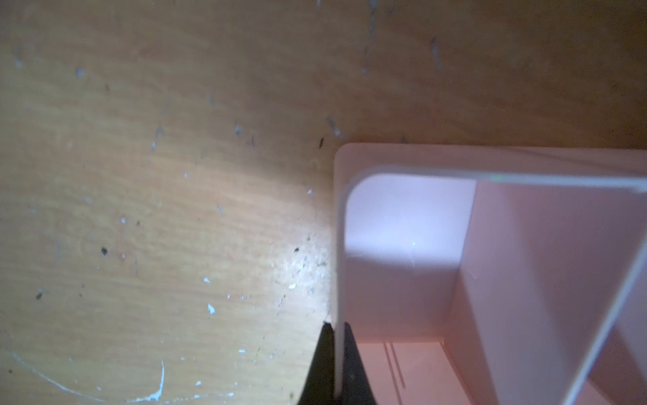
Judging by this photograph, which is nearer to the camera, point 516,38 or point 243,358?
point 516,38

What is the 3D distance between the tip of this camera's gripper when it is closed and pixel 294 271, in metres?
0.045

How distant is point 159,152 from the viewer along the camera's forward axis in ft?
0.353

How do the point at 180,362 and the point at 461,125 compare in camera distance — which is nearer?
the point at 461,125

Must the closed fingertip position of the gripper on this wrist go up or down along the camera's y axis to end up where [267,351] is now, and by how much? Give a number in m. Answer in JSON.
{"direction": "down", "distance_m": 0.048}

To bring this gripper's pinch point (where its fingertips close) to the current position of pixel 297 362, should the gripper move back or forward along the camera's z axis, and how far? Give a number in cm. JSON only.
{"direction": "back", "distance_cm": 2.6}

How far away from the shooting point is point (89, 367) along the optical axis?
0.161 meters

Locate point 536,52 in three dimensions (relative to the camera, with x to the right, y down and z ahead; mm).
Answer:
(92, -61, 98)

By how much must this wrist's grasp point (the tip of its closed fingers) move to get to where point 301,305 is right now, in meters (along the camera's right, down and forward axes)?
(-0.016, 0.011, 0.049)

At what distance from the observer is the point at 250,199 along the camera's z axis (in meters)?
0.117

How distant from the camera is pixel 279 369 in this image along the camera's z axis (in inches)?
6.56

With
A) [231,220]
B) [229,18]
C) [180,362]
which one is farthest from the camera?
[180,362]

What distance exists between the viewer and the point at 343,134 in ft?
0.351

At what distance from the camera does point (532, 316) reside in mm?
97

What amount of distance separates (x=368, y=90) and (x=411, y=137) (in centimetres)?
3.0

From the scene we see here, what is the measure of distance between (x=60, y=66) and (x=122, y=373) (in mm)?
187

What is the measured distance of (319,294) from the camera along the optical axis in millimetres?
141

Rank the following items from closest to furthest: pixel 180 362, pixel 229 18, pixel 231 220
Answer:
pixel 229 18 → pixel 231 220 → pixel 180 362

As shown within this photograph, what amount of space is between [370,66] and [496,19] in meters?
0.054

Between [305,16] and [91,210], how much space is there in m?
0.138

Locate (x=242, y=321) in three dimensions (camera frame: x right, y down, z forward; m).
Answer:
(-0.055, 0.073, 0.148)

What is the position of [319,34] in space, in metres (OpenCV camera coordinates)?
(-0.003, -0.064, 0.093)

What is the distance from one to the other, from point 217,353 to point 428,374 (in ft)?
0.465

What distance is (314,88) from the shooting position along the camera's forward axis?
10.0 centimetres

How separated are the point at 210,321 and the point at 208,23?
0.154 m

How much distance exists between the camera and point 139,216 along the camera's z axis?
0.119 m

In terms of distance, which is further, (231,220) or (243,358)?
(243,358)
